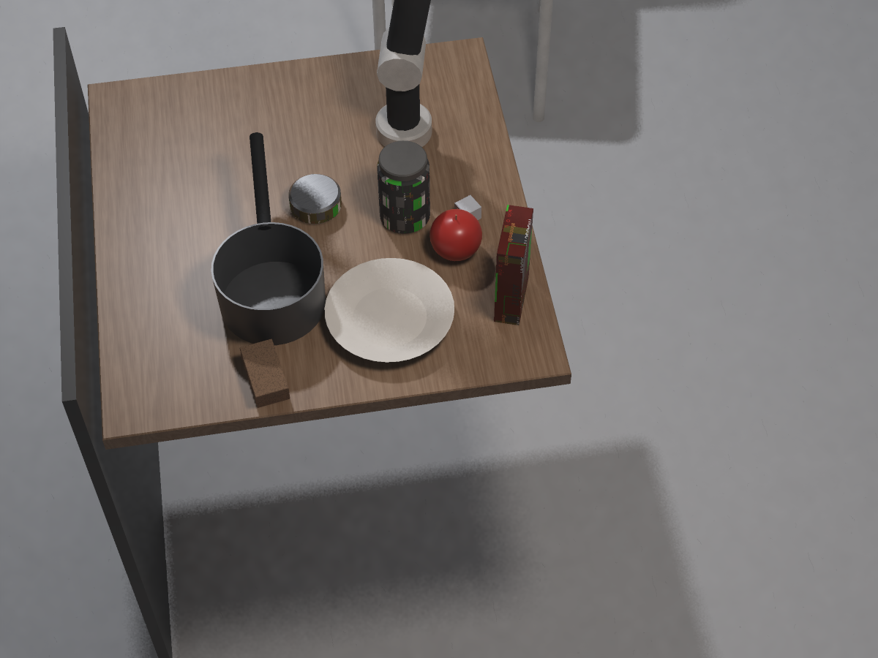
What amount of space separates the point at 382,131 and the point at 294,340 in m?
0.427

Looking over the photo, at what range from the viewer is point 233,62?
150.44 inches

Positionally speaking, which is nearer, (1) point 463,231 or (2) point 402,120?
(1) point 463,231

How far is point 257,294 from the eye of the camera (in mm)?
2382

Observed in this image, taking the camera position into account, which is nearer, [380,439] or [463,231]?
[463,231]

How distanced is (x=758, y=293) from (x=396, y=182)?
1.298 m

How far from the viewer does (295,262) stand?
2.412m

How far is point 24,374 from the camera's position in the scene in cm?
326.5

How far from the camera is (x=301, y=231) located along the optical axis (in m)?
2.339

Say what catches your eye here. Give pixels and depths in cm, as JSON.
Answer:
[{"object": "pot", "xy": [268, 272], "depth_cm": 240.8}]

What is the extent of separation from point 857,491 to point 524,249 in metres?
1.216

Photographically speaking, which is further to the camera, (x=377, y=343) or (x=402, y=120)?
(x=402, y=120)

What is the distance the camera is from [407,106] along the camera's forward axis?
98.37 inches

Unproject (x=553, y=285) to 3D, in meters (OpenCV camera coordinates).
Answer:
(0.257, -0.098, 3.401)

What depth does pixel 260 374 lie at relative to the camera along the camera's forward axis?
2.261m

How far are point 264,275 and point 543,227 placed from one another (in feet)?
4.009

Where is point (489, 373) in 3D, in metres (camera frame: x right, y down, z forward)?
(0.076, 0.067, 2.297)

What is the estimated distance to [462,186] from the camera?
8.260ft
